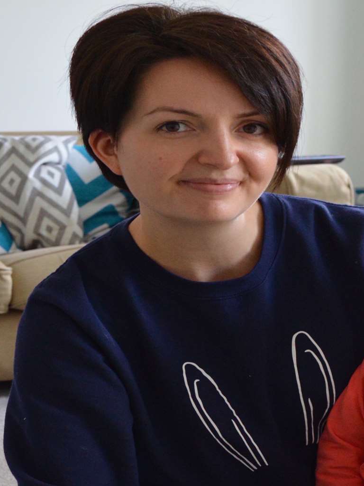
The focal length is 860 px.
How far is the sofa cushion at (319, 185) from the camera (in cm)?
296.1
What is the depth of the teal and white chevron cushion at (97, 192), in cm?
304.5
